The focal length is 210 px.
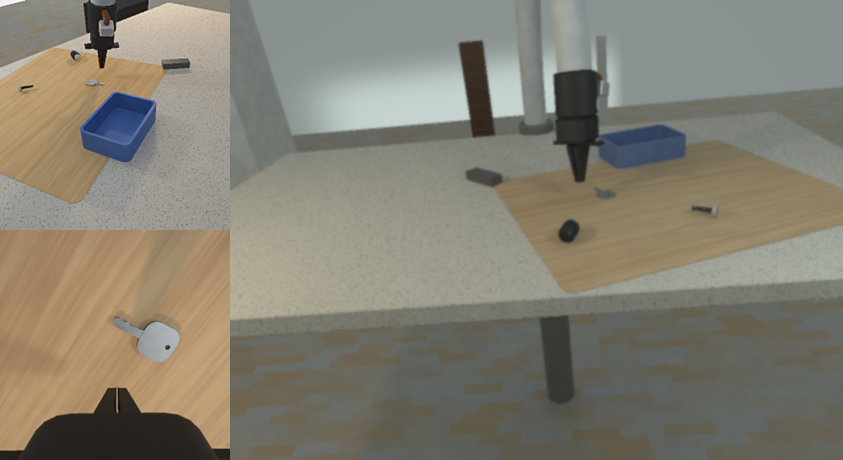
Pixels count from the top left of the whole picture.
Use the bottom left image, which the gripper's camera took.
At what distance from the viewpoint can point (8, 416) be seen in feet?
0.564

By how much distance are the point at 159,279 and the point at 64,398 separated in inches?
4.56

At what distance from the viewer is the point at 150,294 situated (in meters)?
0.147

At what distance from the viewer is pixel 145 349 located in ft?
0.514

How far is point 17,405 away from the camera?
16.9 centimetres

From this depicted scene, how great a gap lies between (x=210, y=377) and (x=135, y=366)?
63 millimetres

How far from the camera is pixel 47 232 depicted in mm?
130

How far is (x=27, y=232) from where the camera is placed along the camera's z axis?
129mm

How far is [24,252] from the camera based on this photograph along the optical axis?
132 mm

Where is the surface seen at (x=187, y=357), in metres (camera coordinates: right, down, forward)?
(0.056, 0.010, 0.165)

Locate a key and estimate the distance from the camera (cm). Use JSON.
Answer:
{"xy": [152, 338], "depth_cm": 15.4}

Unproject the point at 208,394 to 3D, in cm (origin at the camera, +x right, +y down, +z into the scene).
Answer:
(7.9, 4.2, 17.8)

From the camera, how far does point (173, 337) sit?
0.155m
